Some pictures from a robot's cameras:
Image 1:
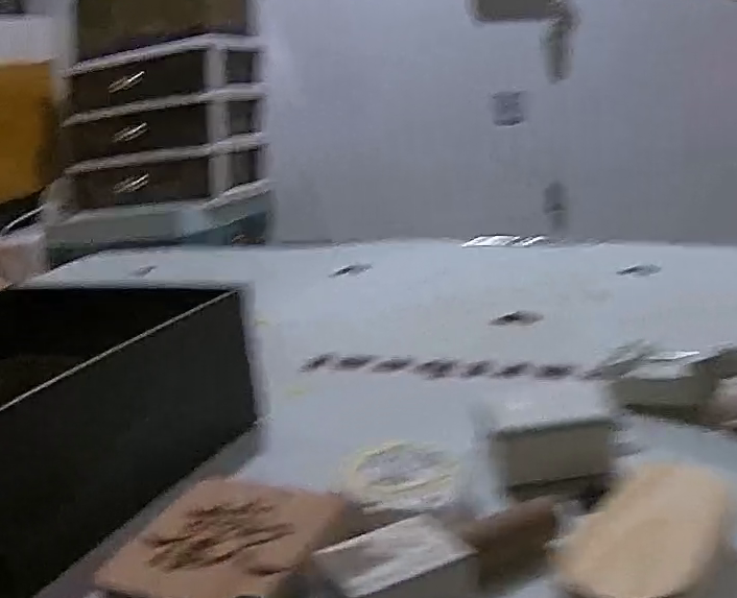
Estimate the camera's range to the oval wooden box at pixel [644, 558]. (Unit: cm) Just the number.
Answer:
19.7
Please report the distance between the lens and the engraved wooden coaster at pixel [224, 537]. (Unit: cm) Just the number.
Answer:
24.4
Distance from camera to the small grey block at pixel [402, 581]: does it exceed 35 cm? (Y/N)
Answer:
N
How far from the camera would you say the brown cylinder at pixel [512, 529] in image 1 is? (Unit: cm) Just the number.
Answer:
23.3
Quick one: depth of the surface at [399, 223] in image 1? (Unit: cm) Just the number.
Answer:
141.7
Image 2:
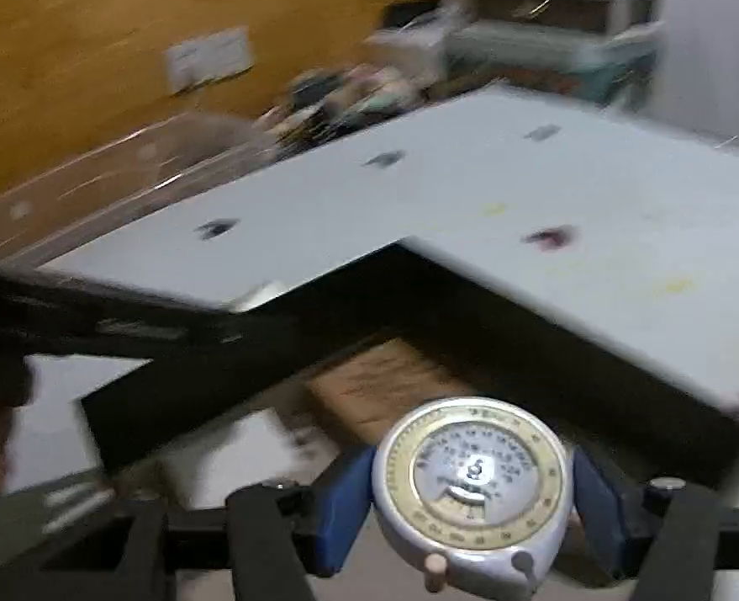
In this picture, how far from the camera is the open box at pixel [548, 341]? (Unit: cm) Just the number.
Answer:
24.1
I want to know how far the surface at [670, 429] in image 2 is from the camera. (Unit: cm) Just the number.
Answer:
20.2
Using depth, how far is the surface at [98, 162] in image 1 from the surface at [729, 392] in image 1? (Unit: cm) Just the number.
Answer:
125.4
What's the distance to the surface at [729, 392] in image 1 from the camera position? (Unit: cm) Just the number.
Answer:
33.0
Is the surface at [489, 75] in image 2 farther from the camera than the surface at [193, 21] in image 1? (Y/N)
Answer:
N
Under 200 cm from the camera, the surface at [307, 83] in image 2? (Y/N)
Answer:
Y
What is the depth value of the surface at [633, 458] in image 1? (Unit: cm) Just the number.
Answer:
30.6
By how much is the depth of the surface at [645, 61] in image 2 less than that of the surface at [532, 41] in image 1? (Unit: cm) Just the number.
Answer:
18.6
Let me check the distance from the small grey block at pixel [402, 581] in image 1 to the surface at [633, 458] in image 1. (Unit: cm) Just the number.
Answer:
14.0
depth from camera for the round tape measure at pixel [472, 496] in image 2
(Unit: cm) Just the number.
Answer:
11.5
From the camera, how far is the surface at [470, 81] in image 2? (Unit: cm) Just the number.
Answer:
113.5
